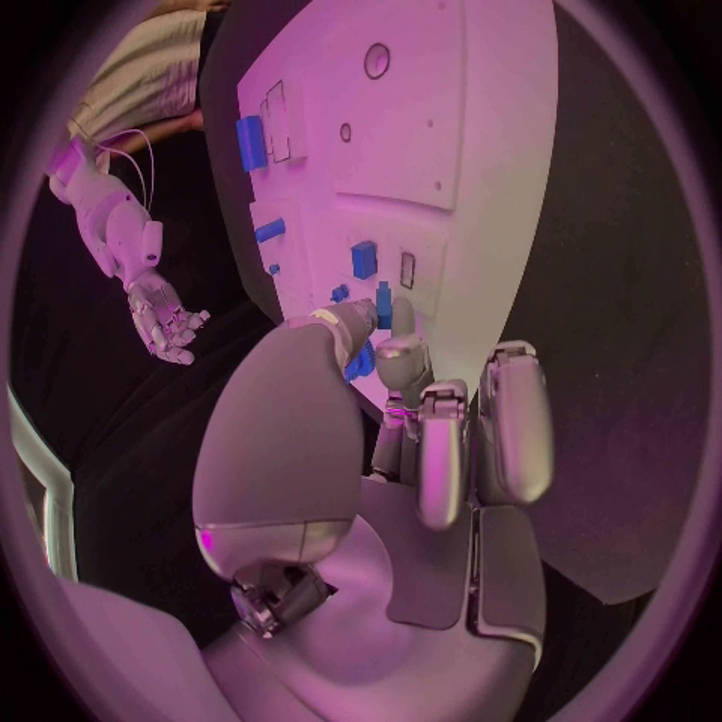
For the spot at pixel 458,336 versus the spot at pixel 331,282, the deeper object is the spot at pixel 331,282.
The spot at pixel 501,297 has a depth from the camera of 11 cm.
Seen from the camera, the spot at pixel 519,220 lies at a depth of 8 cm.
In this image, the depth of the spot at pixel 427,279 is roughly 14 cm.
